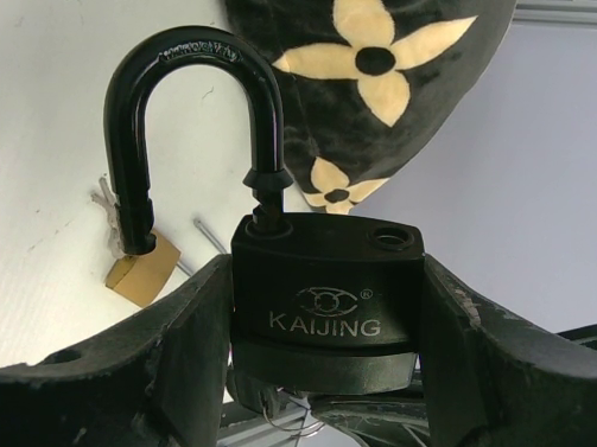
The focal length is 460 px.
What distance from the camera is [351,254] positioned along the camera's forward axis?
124mm

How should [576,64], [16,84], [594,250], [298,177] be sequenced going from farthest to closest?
[576,64] → [594,250] → [298,177] → [16,84]

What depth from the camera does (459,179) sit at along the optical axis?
28.62 inches

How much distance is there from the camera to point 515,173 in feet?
2.261

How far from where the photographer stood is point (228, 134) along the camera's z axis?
1.466 ft

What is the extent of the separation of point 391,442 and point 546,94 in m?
0.672

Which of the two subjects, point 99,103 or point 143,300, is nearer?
point 99,103

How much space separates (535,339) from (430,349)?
0.040 metres

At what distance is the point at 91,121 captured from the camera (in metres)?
0.327

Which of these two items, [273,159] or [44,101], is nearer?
[273,159]

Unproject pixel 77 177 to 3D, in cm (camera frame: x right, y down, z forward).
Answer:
(-15.2, -3.2, 32.9)

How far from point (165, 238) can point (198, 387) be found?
1.008ft

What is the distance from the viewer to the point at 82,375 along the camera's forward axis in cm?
6.3

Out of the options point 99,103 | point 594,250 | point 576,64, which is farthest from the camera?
point 576,64

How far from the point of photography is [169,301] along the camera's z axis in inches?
4.21

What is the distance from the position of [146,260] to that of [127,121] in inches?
11.53

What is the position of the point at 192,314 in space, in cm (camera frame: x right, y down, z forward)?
(-2.2, 1.9, 10.0)

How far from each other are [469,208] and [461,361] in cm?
66.9

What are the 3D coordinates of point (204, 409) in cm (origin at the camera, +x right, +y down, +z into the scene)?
(-2.1, 4.2, 10.8)

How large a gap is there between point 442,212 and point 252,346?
647mm

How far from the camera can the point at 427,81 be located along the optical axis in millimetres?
417

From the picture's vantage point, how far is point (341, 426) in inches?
7.60

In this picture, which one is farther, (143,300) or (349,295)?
(143,300)
